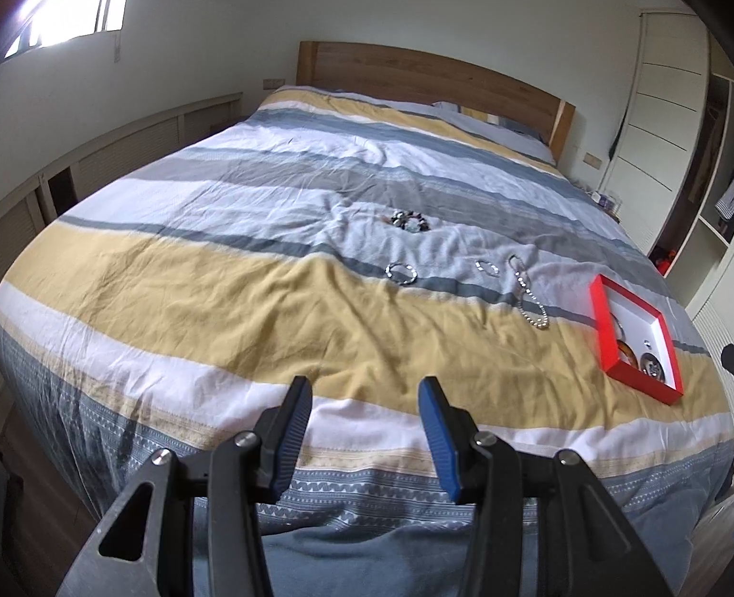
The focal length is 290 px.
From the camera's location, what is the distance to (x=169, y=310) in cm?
26.7

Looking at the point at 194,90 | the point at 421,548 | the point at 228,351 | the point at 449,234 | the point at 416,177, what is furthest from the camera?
the point at 194,90

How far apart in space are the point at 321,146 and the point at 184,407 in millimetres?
795

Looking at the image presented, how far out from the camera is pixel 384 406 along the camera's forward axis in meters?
0.23

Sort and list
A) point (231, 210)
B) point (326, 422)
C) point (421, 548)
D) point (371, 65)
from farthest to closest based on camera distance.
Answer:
point (371, 65), point (231, 210), point (326, 422), point (421, 548)

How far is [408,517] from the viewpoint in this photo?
165 mm

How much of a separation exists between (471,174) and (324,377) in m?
0.80

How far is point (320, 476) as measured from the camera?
177 mm

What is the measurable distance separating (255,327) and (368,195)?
363mm

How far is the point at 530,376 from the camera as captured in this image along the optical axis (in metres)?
0.27

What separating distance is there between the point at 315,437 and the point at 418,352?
129 mm

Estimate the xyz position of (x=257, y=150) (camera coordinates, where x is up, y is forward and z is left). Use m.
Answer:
(0.407, 0.695, 0.300)

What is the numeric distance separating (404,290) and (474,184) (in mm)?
532

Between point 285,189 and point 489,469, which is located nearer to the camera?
point 489,469

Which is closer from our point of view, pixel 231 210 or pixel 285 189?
pixel 231 210

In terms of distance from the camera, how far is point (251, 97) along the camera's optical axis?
5.477 ft

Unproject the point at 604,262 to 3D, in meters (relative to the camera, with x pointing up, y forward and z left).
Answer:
(0.088, 0.519, -0.557)

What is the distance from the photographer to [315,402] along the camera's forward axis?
232 mm

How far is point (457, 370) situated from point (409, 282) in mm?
140

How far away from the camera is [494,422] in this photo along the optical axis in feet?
0.77

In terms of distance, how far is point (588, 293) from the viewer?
1.414 ft

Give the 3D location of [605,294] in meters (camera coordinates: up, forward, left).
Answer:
(0.009, 0.372, -0.398)

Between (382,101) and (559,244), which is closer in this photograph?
(559,244)
